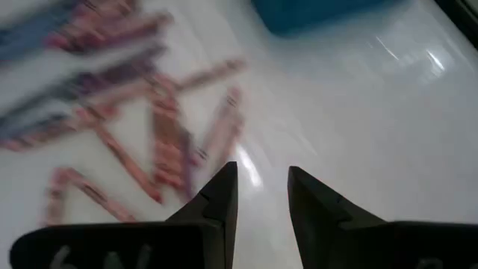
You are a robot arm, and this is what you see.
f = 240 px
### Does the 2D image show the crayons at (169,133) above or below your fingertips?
above

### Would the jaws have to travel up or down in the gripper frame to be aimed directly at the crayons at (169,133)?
down

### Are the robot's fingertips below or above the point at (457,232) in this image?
above

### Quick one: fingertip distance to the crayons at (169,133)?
14.9 cm

